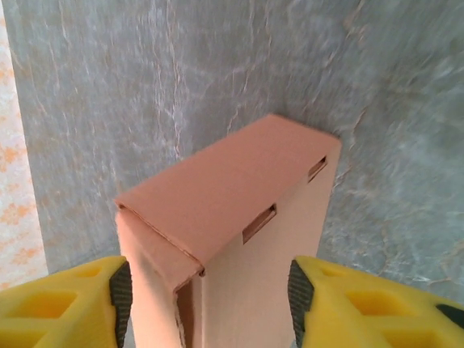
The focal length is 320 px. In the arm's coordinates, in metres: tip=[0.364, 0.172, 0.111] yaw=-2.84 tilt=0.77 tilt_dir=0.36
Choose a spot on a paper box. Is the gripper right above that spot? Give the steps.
Paper box: pixel (229, 194)
Going straight down, the gripper lands at: (209, 270)
Error right in the image: about -0.013 m, ignoring height (the point only appears right of the landing spot because of the viewpoint)
Error up in the image: about 0.009 m
Image right, in the arm's axes = (cos(yaw), sin(yaw)) = (cos(-2.84), sin(-2.84)) = (-0.955, -0.297)
Image up, in the arm's axes = (-sin(yaw), cos(yaw)) = (0.297, -0.955)
Move = error right * image right + error up * image up = -0.013 * (-0.955, -0.297) + 0.009 * (0.297, -0.955) = (0.015, -0.005) m
New position = tip + move = (0.364, 0.172) + (0.015, -0.005) = (0.379, 0.167) m
Length of the move = sqrt(0.015^2 + (-0.005)^2) = 0.016 m
Lined up (within 0.02 m)? 0.016 < 0.02, so yes
